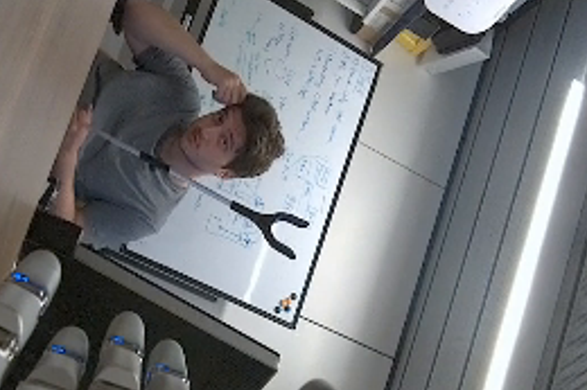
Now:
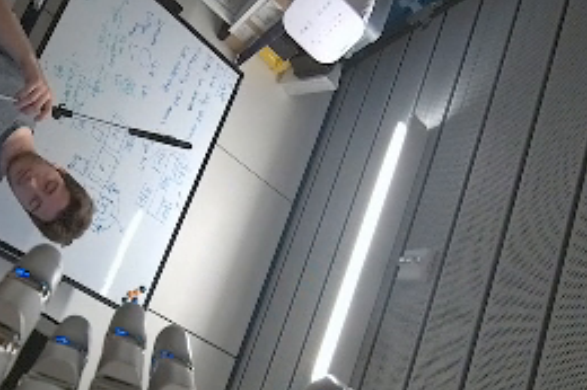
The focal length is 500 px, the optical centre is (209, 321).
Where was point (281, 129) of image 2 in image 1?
[425, 113]
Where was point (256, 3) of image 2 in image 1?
out of view
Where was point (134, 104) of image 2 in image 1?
hidden
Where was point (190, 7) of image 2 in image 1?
[321, 9]
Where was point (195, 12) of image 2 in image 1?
[326, 12]
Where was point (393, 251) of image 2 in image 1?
[580, 228]
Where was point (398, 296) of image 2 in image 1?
out of view
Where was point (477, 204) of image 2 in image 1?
out of view
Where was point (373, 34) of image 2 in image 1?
out of view
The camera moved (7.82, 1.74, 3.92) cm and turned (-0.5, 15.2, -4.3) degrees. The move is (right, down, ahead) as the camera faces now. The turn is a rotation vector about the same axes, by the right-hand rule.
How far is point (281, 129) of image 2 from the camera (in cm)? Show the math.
Same point in image 1: (425, 113)
Lens distortion: small, but non-square pixels can throw off triangulation
Estimated depth ~ 278.0 cm
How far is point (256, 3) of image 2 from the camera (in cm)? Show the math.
Same point in image 1: out of view, so can't triangulate
Estimated depth ~ 222.2 cm
